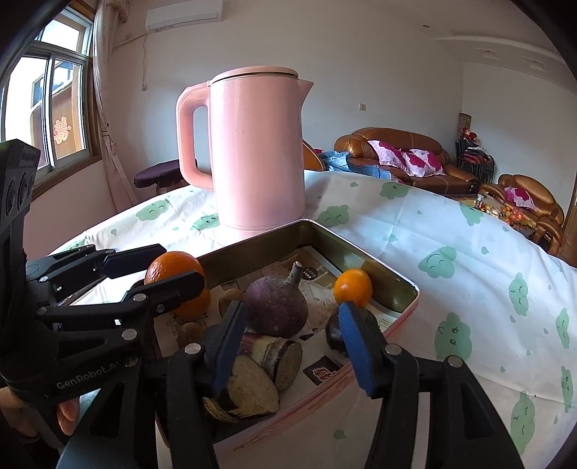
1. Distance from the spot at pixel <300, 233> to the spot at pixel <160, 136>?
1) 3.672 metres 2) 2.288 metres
2
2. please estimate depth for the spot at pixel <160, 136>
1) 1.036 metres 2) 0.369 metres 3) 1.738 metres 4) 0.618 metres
3
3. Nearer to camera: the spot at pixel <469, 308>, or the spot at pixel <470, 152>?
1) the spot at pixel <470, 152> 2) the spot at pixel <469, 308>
2
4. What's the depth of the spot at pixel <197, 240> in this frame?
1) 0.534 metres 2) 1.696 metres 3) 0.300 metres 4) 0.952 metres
3
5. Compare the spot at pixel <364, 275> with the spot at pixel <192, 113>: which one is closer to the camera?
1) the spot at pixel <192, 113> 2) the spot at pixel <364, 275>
2
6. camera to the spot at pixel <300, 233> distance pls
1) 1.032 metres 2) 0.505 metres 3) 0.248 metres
3
